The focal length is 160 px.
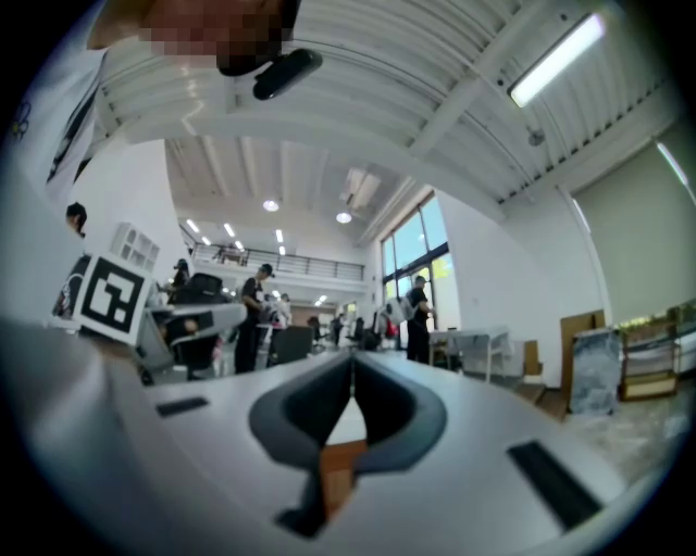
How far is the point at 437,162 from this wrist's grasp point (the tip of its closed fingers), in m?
2.235

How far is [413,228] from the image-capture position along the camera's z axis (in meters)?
5.103

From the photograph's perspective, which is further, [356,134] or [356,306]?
[356,306]

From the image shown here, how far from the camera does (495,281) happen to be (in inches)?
85.78

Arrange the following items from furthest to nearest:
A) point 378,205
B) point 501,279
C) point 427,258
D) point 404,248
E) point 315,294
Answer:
point 315,294 → point 378,205 → point 404,248 → point 427,258 → point 501,279

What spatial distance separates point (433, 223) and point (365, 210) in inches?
127.24

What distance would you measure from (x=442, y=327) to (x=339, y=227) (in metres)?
6.256

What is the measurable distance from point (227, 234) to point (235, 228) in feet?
1.985

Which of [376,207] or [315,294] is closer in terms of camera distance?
[376,207]

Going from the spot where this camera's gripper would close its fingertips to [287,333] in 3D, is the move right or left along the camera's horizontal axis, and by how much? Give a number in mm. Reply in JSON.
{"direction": "left", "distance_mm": 623}

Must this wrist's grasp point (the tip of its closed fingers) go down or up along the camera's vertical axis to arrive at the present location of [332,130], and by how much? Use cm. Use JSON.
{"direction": "up", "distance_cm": 132.1}

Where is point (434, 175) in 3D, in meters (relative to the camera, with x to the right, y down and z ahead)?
(0.933, -1.100, 1.568)

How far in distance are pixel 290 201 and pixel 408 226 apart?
212.37 inches

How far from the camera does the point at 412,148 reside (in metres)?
1.426

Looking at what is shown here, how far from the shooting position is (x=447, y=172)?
1.596m

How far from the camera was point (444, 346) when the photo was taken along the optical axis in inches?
105.11

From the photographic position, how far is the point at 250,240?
671.3 cm

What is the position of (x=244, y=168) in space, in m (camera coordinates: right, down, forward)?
(-4.396, -4.235, 5.267)

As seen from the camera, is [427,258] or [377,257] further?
[377,257]

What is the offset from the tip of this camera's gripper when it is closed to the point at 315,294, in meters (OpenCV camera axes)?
(-1.748, 1.046, 7.679)

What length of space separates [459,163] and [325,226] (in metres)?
6.686

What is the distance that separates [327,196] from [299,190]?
49.97 inches

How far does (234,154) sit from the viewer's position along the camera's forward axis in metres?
4.568

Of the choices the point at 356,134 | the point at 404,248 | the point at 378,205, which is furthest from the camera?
the point at 378,205

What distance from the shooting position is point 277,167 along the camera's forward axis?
17.934 ft

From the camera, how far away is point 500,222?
6.890 ft

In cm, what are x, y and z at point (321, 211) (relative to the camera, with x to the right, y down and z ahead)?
(-147.7, -296.9, 753.2)
